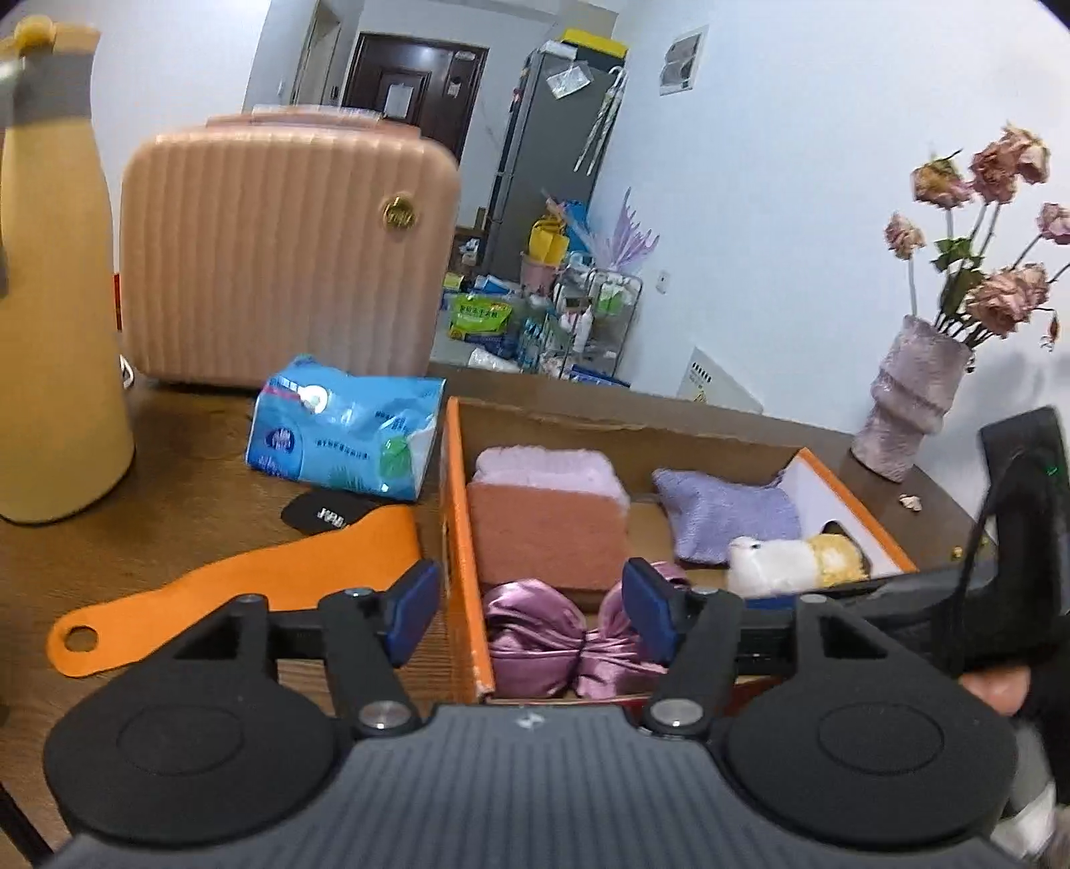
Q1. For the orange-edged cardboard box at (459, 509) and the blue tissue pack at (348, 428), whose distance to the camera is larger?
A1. The blue tissue pack is the farther one.

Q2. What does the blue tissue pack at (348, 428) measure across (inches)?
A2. I'd estimate 3.1 inches.

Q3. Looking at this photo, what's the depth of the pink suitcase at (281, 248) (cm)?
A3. Somewhere near 33.5 centimeters.

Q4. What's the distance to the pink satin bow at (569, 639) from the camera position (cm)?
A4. 22.6 centimeters.

